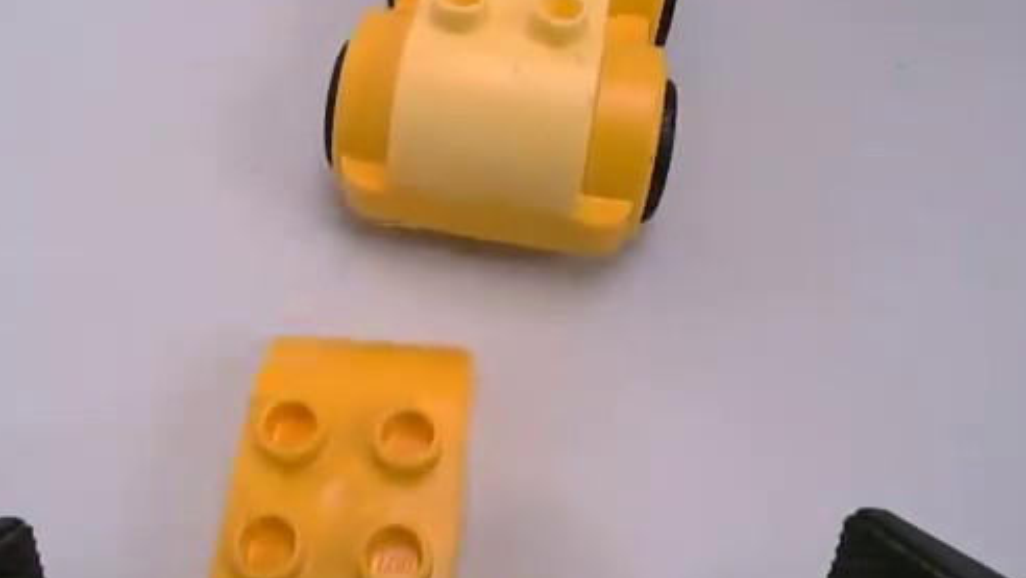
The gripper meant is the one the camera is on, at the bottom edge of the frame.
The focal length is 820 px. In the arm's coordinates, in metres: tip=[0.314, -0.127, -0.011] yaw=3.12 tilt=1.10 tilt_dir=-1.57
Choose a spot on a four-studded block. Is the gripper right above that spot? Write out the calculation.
Four-studded block: pixel (338, 558)
Going straight down, the gripper lands at: (441, 575)
Gap right in the picture ≈ -0.012 m
Gap up in the picture ≈ 0.002 m
Picture right, in the arm's axes = (cos(yaw), sin(yaw)) = (cos(3.12), sin(3.12)) = (-1.000, 0.022)
Picture up, in the arm's axes = (-sin(yaw), cos(yaw)) = (-0.022, -1.000)
Move = gap right × picture right + gap up × picture up = -0.012 × (-1.000, 0.022) + 0.002 × (-0.022, -1.000) = (0.012, -0.002) m
Target = tip + move = (0.314, -0.127) + (0.012, -0.002) = (0.326, -0.129) m
Distance to move = √(0.012² + (-0.002)²) = 0.012 m
Lined up (within 0.02 m)? 0.012 < 0.02, so yes
